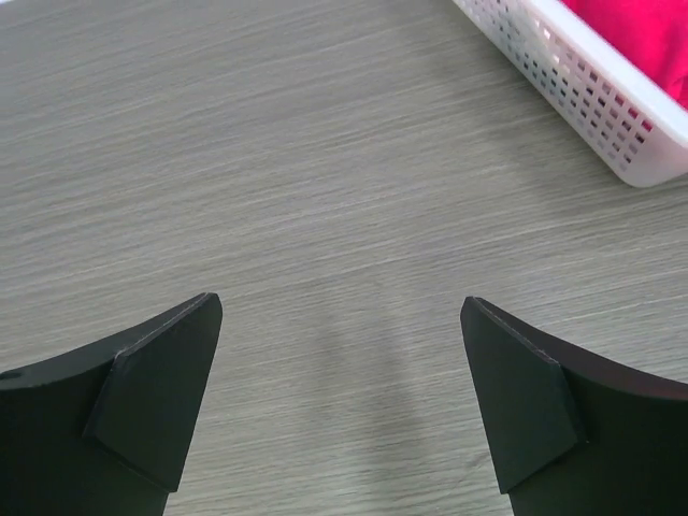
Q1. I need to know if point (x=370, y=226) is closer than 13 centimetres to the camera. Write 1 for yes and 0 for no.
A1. 0

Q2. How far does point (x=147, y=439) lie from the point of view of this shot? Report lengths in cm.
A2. 9.8

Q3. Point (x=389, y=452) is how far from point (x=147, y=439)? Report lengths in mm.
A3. 197

